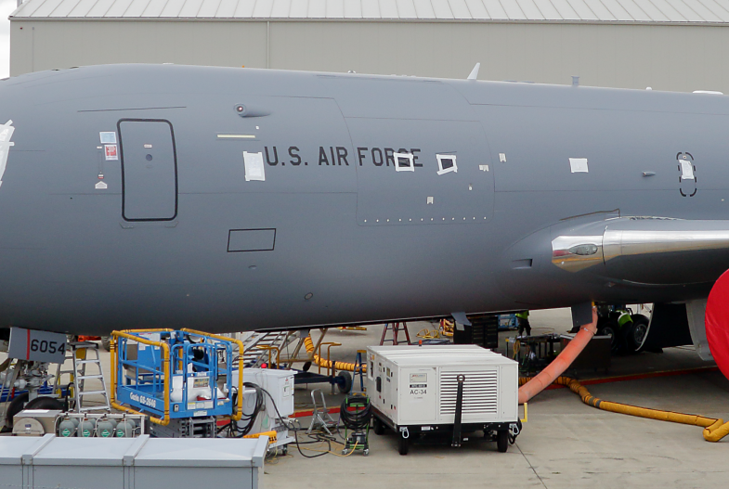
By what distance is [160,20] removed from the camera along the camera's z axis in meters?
30.7

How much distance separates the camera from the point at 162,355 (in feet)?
44.6

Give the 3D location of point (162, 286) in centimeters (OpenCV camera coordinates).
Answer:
(-240, 50, 1380)

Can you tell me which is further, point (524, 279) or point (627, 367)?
point (627, 367)

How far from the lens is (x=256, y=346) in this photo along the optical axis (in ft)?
61.6

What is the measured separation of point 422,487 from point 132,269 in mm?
4312

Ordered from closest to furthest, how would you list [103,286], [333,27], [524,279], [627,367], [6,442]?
[6,442], [103,286], [524,279], [627,367], [333,27]

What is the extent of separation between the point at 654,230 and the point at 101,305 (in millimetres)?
7873

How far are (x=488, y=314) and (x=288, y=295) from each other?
14.0 feet

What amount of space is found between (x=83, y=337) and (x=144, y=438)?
21.9 ft

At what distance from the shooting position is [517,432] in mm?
14274

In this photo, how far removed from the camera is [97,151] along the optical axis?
13.4 meters

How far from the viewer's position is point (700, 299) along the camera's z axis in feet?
60.5

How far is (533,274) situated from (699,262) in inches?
111

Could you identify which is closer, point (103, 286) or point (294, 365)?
point (103, 286)

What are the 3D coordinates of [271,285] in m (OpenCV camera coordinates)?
(-1.16, 0.51, 14.38)

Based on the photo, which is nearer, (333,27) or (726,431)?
(726,431)

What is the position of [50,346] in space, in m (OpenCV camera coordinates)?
(-3.78, 1.23, 14.10)

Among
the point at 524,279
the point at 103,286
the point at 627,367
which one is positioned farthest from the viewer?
the point at 627,367

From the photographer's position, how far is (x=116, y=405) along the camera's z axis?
47.4 feet

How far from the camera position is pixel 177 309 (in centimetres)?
1408

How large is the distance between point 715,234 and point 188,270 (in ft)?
25.3

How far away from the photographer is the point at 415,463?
13352 millimetres
